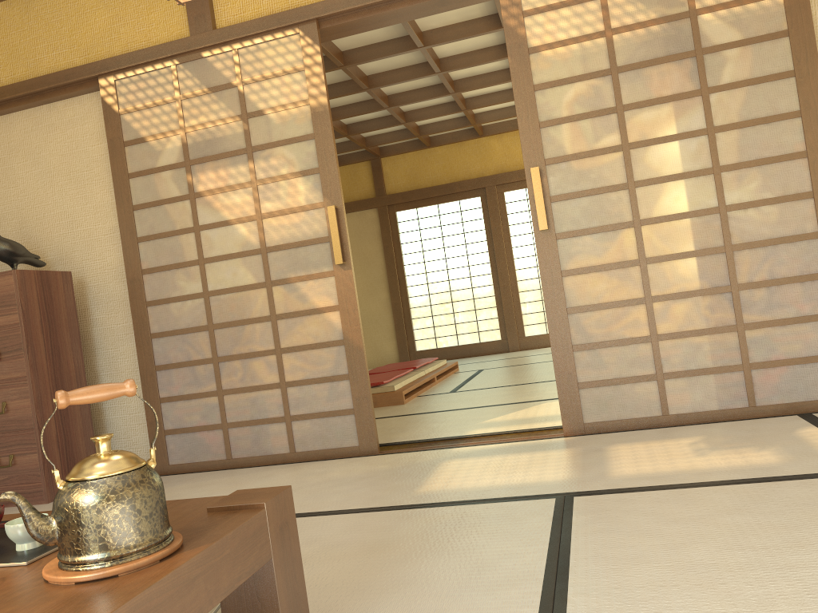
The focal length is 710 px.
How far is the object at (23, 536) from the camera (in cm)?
133.3
